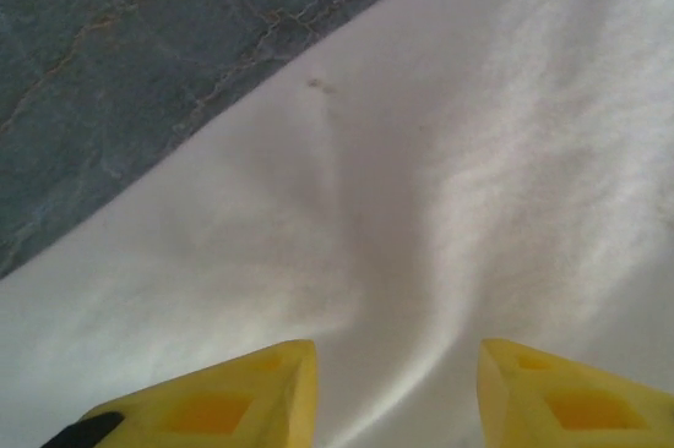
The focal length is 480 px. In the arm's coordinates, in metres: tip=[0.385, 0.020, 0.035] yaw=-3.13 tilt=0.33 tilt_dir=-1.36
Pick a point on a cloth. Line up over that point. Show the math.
Cloth: pixel (553, 136)
Spot straight below the gripper: (404, 319)
Gap right in the image ≈ 0.033 m
Gap up in the image ≈ 0.044 m
Image right, in the arm's axes = (cos(yaw), sin(yaw)) = (cos(-3.13), sin(-3.13)) = (-1.000, -0.012)
Image up, in the arm's axes = (-sin(yaw), cos(yaw)) = (0.012, -1.000)
Move = gap right × image right + gap up × image up = 0.033 × (-1.000, -0.012) + 0.044 × (0.012, -1.000) = (-0.032, -0.044) m
Target = tip + move = (0.385, 0.020) + (-0.032, -0.044) = (0.353, -0.024) m
Distance to move = √((-0.032)² + (-0.044)²) = 0.054 m
Lined up to begin with (within 0.02 m)? 0.054 ≥ 0.02, so no
